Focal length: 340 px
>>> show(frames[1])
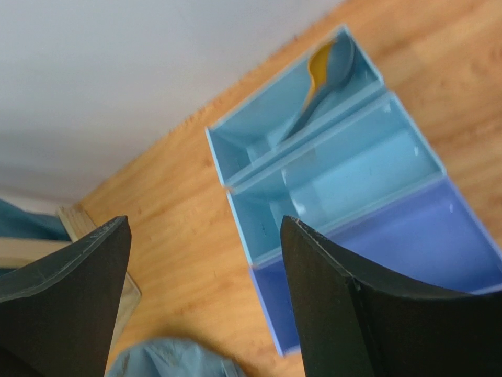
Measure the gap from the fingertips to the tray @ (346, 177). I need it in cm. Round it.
23 centimeters
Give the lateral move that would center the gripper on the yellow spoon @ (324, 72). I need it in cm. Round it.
11 centimeters right
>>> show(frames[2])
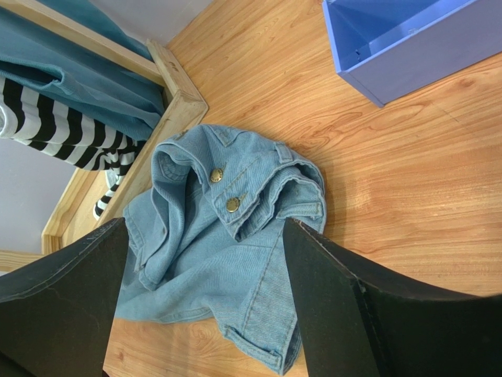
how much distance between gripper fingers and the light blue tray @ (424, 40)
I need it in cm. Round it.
20 centimeters
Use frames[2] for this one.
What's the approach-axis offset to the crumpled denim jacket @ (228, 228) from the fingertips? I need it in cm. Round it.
12 centimeters
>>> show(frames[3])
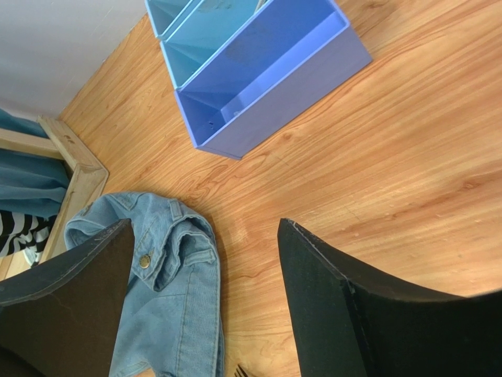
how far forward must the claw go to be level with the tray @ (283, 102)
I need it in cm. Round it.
18 centimeters
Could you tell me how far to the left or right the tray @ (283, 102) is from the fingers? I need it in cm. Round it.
7 centimeters right
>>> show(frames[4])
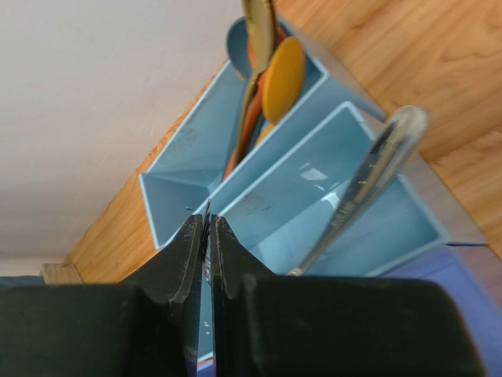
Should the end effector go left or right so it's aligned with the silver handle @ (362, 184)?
Right
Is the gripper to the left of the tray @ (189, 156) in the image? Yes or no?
No
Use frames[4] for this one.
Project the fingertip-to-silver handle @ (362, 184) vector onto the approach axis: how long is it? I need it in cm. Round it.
1 centimeter
